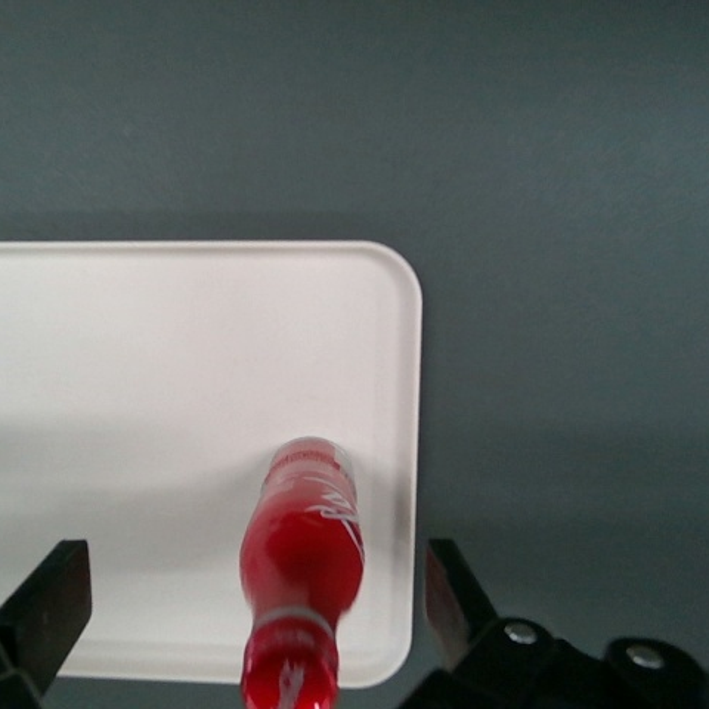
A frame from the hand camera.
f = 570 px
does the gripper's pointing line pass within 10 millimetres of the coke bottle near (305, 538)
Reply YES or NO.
NO
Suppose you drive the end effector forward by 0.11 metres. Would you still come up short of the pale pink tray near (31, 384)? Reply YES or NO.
YES
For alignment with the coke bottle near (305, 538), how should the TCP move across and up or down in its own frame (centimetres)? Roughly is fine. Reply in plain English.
To center the coke bottle near (305, 538) on the tool axis, the gripper moves 2 centimetres to the right and 2 centimetres down.
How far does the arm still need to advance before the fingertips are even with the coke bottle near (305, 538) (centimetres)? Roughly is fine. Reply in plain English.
Along the gripper's pointing direction, the coke bottle near (305, 538) lies ahead of the fingertips by 5 centimetres.
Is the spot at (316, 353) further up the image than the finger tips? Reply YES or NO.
YES.
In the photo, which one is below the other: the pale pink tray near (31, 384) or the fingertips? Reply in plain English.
The fingertips appear below the pale pink tray near (31, 384) in the photo.
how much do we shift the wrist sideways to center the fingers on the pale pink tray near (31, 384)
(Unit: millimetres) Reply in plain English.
The off-center distance of the pale pink tray near (31, 384) from the gripper centerline is 147 millimetres to the left.
